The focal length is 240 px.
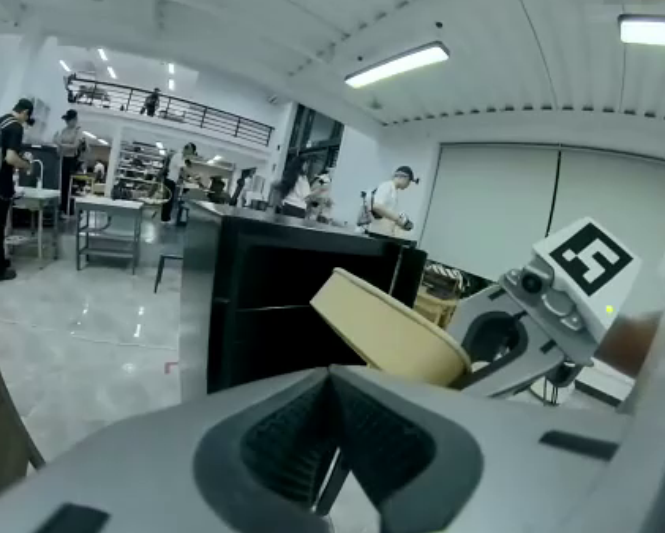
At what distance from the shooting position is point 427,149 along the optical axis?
3359 mm

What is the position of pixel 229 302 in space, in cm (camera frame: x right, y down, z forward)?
(-13.7, 5.0, 30.4)

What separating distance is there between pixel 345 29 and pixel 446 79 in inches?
52.64

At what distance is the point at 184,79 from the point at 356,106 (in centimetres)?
317.8

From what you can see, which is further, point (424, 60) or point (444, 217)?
point (444, 217)

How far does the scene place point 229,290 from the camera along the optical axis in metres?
0.30

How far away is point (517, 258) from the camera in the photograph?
2684 mm

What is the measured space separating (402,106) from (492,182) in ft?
5.74

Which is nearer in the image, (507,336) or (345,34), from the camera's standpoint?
(507,336)

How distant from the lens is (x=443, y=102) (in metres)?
2.70

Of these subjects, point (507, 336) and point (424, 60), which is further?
point (424, 60)

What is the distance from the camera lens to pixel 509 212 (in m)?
2.72

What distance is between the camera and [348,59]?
7.034 feet

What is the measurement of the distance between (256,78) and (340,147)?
2.12 meters

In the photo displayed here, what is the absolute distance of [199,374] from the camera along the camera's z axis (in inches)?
14.04

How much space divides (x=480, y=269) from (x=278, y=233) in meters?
3.47

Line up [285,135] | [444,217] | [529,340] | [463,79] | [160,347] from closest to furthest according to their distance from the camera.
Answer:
[529,340] < [160,347] < [463,79] < [444,217] < [285,135]

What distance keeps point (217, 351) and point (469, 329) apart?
316mm

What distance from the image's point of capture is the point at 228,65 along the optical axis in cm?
231.8

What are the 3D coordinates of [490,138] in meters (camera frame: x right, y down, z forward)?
(2.199, -1.731, 2.676)

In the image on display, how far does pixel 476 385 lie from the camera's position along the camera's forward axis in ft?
0.49

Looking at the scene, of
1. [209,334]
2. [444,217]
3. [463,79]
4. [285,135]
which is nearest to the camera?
[209,334]

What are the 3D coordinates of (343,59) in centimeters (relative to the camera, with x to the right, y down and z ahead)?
(13.9, -235.3, 215.4)
